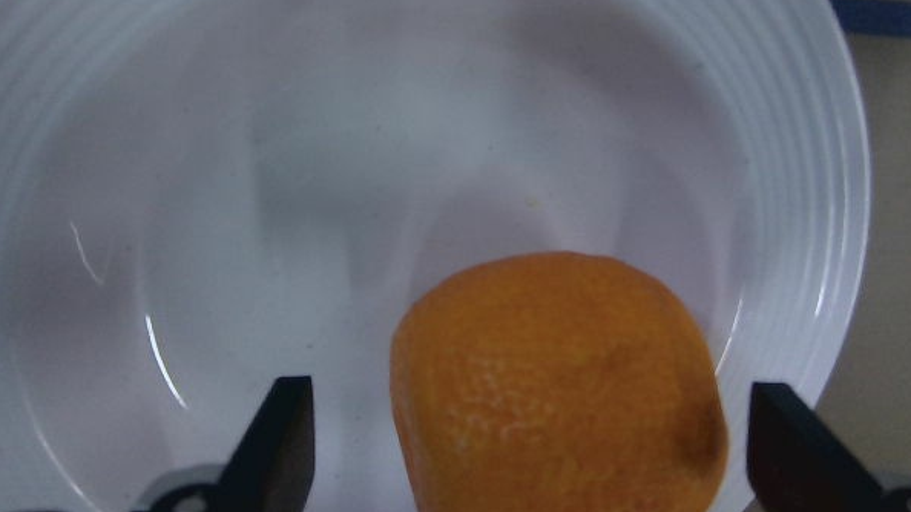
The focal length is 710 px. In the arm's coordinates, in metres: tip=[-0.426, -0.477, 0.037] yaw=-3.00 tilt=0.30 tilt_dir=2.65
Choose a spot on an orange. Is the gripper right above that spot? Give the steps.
Orange: at (557, 393)
Spot straight below the gripper: (522, 409)
Gap right in the image ≈ 0.000 m
Gap up in the image ≈ 0.019 m
Image right, in the arm's axes = (cos(yaw), sin(yaw)) = (cos(-3.00), sin(-3.00)) = (-0.990, -0.141)
Image up, in the arm's axes = (-sin(yaw), cos(yaw)) = (0.141, -0.990)
Move = gap right × image right + gap up × image up = 0.000 × (-0.990, -0.141) + 0.019 × (0.141, -0.990) = (0.003, -0.019) m
Target = tip + move = (-0.426, -0.477) + (0.003, -0.019) = (-0.423, -0.496) m
Distance to move = √(0.003² + (-0.019)²) = 0.019 m
Lined up (within 0.02 m)? 0.019 < 0.02, so yes
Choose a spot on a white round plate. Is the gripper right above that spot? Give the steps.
White round plate: at (325, 48)
Spot straight below the gripper: (522, 409)
Gap right in the image ≈ -0.036 m
Gap up in the image ≈ 0.081 m
Image right, in the arm's axes = (cos(yaw), sin(yaw)) = (cos(-3.00), sin(-3.00)) = (-0.990, -0.141)
Image up, in the arm's axes = (-sin(yaw), cos(yaw)) = (0.141, -0.990)
Move = gap right × image right + gap up × image up = -0.036 × (-0.990, -0.141) + 0.081 × (0.141, -0.990) = (0.047, -0.075) m
Target = tip + move = (-0.426, -0.477) + (0.047, -0.075) = (-0.379, -0.552) m
Distance to move = √(0.047² + (-0.075)²) = 0.089 m
Lined up (within 0.02 m)? 0.089 ≥ 0.02, so no
